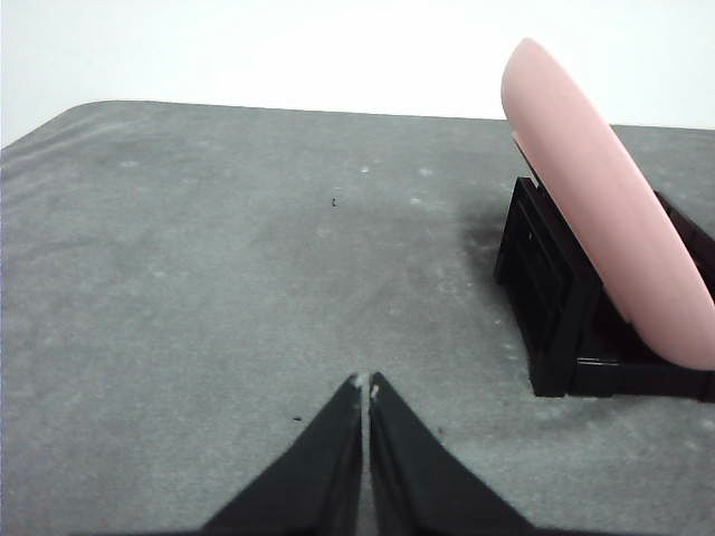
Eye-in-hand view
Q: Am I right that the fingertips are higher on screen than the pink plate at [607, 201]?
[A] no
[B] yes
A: A
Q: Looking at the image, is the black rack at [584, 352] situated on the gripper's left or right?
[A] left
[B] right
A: B
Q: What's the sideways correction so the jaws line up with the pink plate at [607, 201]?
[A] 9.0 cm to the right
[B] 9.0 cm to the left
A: A
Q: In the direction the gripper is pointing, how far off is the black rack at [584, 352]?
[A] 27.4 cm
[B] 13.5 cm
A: B
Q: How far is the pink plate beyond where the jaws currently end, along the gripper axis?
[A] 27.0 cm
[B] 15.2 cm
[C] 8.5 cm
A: C
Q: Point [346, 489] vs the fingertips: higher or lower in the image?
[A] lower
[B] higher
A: A
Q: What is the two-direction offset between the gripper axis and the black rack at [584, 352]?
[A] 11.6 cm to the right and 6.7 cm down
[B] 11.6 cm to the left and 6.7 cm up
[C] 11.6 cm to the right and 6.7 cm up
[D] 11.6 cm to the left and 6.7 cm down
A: A
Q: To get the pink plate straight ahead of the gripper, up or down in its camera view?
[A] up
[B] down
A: A
